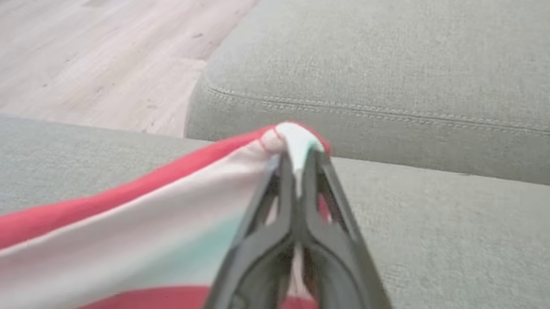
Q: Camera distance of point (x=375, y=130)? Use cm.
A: 43.3 cm.
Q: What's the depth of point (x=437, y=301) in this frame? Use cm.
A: 22.1 cm.
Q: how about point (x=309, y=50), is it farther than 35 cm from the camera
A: Yes.
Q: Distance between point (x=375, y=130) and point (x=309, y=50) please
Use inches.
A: 4.9 in.
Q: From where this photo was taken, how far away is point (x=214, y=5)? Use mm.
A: 1577 mm.
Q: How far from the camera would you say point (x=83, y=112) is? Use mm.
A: 1111 mm.
